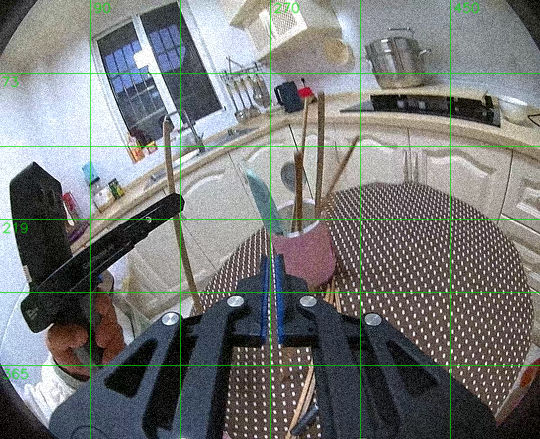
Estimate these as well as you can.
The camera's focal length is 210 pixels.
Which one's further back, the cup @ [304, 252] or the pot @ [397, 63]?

the pot

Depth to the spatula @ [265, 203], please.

about 9.0 in

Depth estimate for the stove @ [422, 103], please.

about 21.3 in

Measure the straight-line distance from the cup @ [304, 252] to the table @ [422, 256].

about 7.4 in

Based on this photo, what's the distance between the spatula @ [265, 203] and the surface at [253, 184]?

about 1.0 in

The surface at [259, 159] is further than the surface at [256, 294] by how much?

about 44.8 in

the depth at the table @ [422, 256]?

about 9.8 in

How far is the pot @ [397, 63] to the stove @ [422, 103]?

about 9.5 in

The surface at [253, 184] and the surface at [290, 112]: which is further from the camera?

the surface at [290, 112]

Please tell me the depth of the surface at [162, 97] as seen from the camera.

about 52.9 in

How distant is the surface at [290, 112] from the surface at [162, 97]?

about 40.7 in

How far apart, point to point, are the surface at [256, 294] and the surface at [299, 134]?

about 48.4 in

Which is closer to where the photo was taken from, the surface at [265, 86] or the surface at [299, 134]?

the surface at [299, 134]

